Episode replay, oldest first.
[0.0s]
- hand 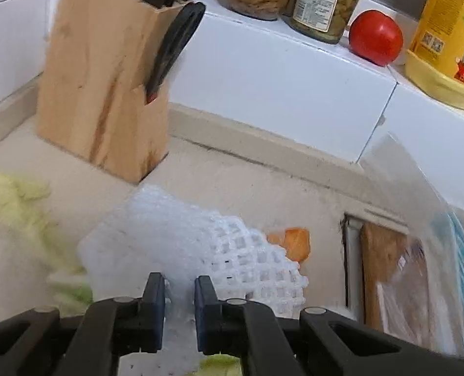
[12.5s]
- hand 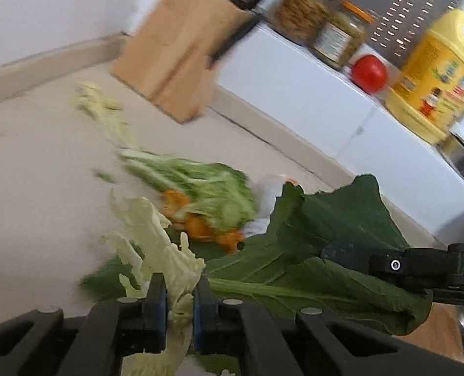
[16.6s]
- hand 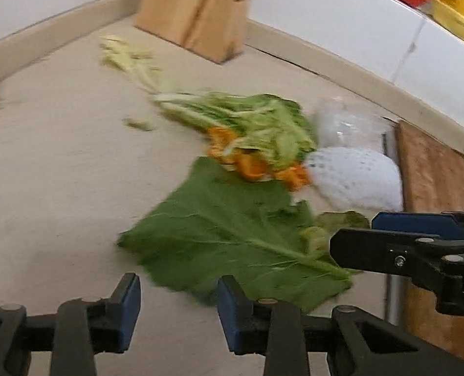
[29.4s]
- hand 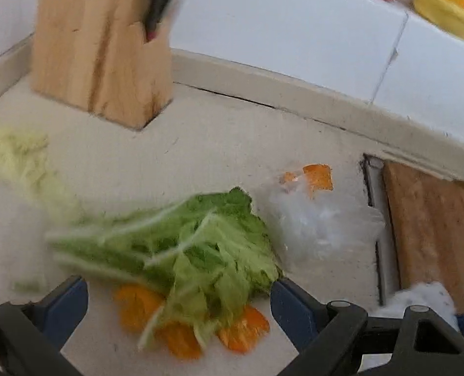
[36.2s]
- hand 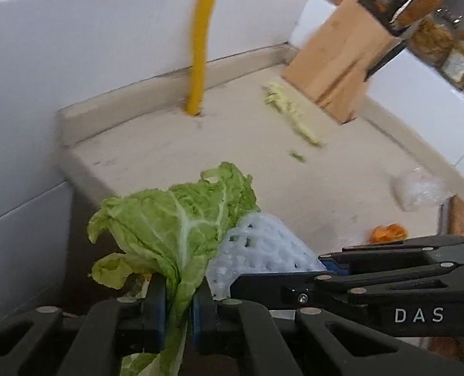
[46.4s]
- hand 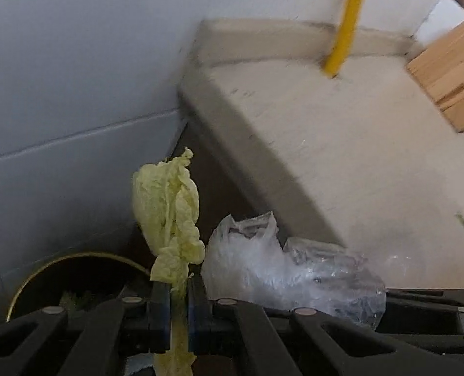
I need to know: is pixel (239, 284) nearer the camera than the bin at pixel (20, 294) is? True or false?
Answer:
True.
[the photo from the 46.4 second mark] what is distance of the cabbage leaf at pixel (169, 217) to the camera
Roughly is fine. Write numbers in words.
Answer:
Six inches.
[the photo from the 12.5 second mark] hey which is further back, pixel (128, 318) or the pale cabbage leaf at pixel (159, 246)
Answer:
The pale cabbage leaf at pixel (159, 246).
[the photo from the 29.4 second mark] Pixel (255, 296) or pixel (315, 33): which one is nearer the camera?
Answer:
Pixel (255, 296).
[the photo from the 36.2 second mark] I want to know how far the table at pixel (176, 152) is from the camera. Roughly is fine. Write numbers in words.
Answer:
Sixteen inches.
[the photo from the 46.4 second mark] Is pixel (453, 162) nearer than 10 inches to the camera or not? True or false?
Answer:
False.
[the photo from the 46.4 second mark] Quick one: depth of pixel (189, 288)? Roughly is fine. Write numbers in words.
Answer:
Five inches.
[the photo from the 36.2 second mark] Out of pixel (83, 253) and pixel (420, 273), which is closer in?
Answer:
Pixel (420, 273).
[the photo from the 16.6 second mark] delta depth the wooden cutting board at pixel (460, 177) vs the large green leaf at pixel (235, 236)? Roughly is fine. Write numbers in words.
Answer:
Six inches.
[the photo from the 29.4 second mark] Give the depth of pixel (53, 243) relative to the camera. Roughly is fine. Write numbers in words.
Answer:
Nine inches.
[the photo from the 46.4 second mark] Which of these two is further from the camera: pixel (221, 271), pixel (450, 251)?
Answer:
Pixel (450, 251).
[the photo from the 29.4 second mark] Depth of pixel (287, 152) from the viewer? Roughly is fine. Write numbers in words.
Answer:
Fifteen inches.
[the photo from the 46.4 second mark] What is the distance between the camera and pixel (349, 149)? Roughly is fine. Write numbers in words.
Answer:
Thirteen inches.
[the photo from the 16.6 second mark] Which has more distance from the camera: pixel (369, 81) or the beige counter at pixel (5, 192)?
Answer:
Pixel (369, 81).
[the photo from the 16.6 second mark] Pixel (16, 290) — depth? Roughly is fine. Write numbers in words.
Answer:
Seven inches.
